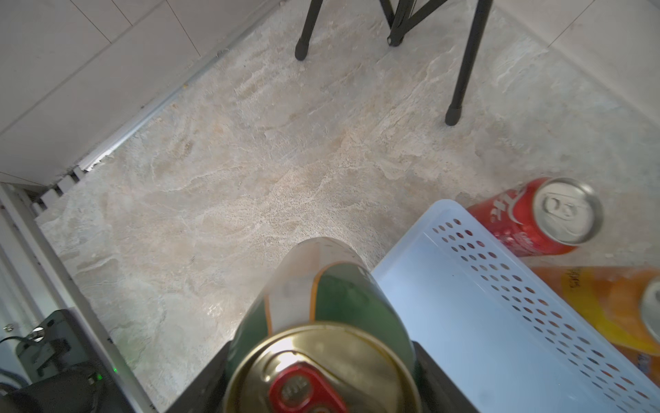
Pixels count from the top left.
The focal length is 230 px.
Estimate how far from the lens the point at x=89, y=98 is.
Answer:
14.1 in
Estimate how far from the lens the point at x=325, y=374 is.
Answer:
2.5 in
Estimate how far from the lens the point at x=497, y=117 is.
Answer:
13.1 in
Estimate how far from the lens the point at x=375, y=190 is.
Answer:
12.6 in
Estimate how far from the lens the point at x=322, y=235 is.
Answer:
12.3 in
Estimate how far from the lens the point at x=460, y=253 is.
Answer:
10.7 in
